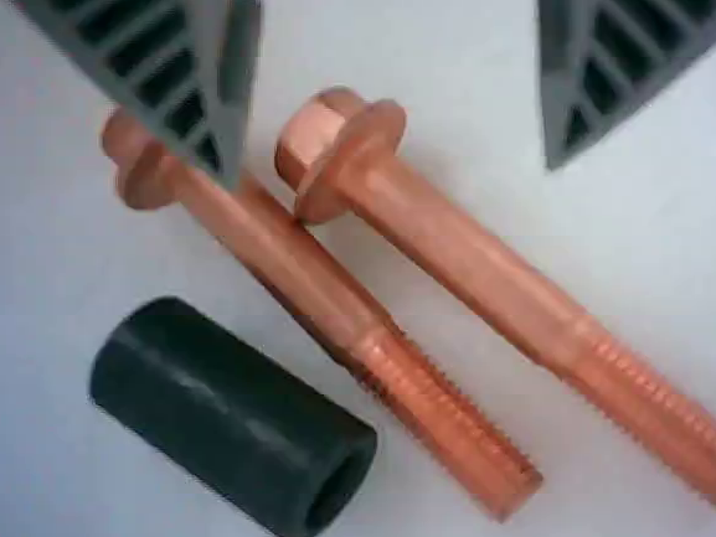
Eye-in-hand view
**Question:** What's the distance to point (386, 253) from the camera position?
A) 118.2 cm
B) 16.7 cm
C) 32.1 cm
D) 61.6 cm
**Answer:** B

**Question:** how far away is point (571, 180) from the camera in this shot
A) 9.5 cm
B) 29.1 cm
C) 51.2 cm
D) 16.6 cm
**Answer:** D

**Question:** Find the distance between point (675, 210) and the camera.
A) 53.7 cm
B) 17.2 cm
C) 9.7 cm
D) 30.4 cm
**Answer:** B

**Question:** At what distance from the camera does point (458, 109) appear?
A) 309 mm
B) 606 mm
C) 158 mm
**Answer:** C

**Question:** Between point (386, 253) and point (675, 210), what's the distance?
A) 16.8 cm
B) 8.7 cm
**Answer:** B

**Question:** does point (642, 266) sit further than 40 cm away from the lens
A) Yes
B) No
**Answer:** B

